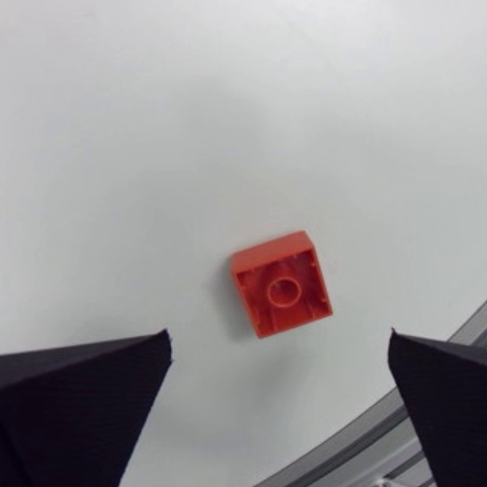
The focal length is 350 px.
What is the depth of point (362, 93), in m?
0.131
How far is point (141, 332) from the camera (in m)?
0.157
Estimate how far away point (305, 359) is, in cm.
17.2
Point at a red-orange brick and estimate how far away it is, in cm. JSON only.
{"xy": [282, 285], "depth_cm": 13.9}
